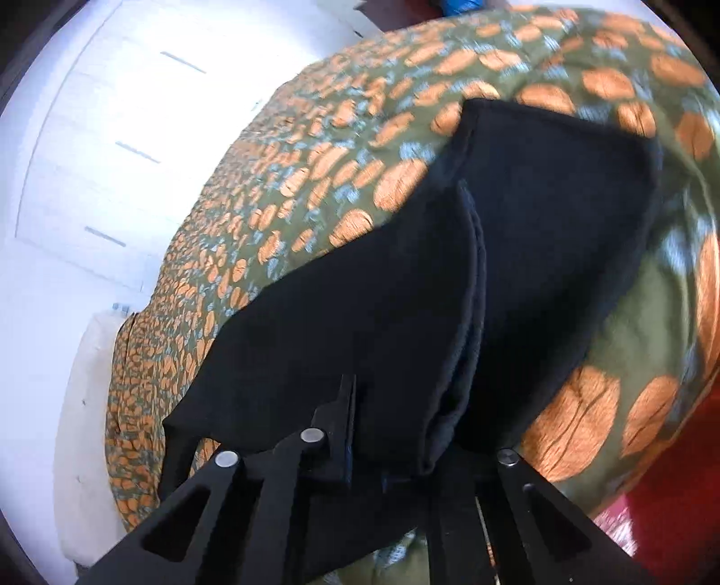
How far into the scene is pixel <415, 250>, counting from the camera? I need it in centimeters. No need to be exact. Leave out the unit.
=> 13
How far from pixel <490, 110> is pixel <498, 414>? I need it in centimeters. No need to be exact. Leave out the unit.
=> 17
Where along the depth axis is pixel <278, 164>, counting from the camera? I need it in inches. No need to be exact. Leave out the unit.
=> 15
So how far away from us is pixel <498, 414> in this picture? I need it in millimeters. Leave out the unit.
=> 86
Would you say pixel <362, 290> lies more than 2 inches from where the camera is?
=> yep
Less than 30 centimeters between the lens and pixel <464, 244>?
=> yep
